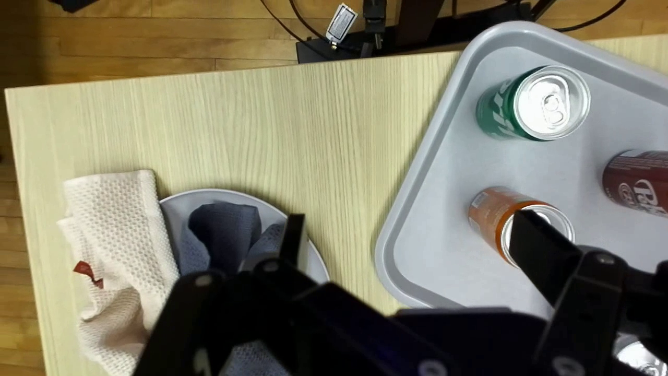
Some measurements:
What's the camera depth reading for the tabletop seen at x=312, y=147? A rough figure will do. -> 41 cm
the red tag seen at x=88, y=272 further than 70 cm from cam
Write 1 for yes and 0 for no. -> 0
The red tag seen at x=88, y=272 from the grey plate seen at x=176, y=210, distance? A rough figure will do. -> 11 cm
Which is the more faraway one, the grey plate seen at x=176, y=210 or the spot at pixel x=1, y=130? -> the spot at pixel x=1, y=130
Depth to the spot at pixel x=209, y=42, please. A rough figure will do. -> 115 cm
